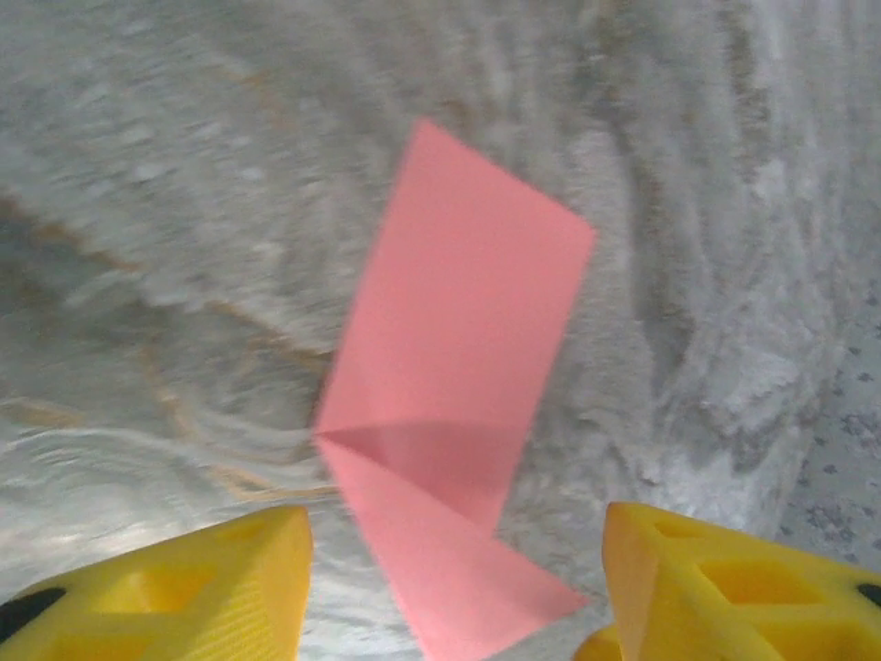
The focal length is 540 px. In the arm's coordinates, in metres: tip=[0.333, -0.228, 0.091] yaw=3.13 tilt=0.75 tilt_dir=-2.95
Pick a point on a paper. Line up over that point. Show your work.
Paper: at (472, 281)
Going straight down, the gripper lands at: (268, 400)
Gap right in the image: about 0.075 m
Gap up in the image: about 0.022 m
Image right, in the arm's axes = (cos(yaw), sin(yaw)) = (cos(3.13), sin(3.13)) = (-1.000, 0.012)
Image up, in the arm's axes = (-sin(yaw), cos(yaw)) = (-0.012, -1.000)
Move = gap right * image right + gap up * image up = 0.075 * (-1.000, 0.012) + 0.022 * (-0.012, -1.000) = (-0.075, -0.021) m
New position = tip + move = (0.333, -0.228) + (-0.075, -0.021) = (0.258, -0.249) m
Distance to move = sqrt((-0.075)^2 + (-0.021)^2) = 0.078 m
Lined up to begin with (within 0.02 m)? 0.078 >= 0.02, so no
